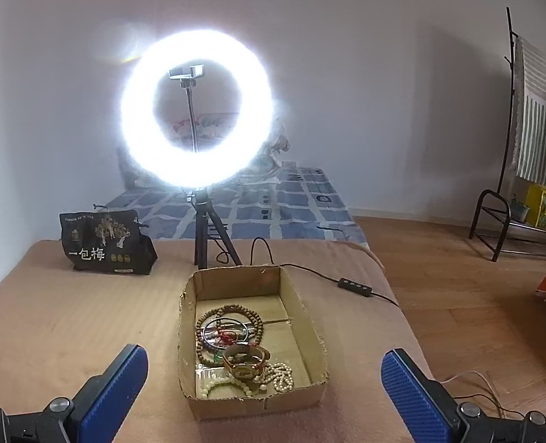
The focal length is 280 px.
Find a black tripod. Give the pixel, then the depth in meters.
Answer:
[201,229], 0.507 meters

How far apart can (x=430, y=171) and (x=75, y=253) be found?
1.982m

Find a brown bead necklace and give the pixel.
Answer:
[228,312]

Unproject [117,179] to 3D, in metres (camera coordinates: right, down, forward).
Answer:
(-0.728, -0.224, 1.186)

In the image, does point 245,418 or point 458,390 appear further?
point 458,390

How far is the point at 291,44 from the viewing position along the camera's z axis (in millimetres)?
1458

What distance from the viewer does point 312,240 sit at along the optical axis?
733 mm

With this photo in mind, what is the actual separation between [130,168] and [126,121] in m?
0.903

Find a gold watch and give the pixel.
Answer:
(246, 360)

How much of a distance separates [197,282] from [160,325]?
3.91 inches

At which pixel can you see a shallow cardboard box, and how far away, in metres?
[303, 312], 0.389 metres

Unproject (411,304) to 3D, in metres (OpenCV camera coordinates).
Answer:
(0.560, 0.312, 0.999)

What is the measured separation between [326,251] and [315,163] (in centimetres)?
115.7

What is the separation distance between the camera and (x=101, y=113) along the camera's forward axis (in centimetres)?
99.0

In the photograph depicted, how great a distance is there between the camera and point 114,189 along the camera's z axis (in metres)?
1.165

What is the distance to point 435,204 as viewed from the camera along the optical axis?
5.887 ft

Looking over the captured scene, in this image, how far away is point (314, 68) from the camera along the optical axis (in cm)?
151.4

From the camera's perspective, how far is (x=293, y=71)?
1525 millimetres

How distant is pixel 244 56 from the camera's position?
1.249 feet

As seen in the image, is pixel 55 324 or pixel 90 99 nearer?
pixel 55 324

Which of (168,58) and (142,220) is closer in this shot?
(168,58)

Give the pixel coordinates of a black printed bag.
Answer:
(103, 244)
